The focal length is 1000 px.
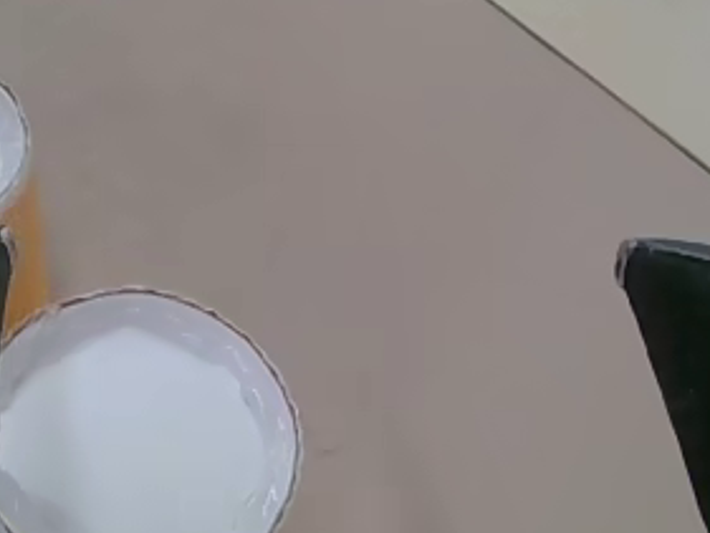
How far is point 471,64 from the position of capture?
1.162 feet

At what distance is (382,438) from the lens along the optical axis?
26.0 cm

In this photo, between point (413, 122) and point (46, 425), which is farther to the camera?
point (413, 122)

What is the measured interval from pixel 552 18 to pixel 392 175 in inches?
4.50

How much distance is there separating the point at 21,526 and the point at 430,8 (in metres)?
0.27

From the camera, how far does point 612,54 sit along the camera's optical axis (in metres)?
0.38

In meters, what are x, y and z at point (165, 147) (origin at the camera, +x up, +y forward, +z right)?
(0.035, 0.289, -0.056)

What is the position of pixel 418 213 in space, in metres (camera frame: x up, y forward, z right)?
(0.017, 0.307, 0.019)

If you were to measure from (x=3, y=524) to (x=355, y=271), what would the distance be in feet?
0.52

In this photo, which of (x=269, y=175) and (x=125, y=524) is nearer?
(x=125, y=524)

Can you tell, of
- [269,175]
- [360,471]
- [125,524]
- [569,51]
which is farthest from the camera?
[569,51]

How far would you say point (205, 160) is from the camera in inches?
11.47

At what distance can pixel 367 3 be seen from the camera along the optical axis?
0.35 m

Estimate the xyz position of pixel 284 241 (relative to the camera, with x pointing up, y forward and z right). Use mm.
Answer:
(8, 284, -20)

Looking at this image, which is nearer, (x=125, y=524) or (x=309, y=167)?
(x=125, y=524)

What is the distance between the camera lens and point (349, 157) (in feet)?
1.02

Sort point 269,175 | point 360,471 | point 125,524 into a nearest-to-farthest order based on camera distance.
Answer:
1. point 125,524
2. point 360,471
3. point 269,175

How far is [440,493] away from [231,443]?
111mm

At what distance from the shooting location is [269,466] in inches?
6.24

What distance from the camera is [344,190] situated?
30.2 centimetres

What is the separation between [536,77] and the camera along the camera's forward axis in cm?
36.1

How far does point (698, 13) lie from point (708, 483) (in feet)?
1.19

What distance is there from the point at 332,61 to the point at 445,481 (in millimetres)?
146
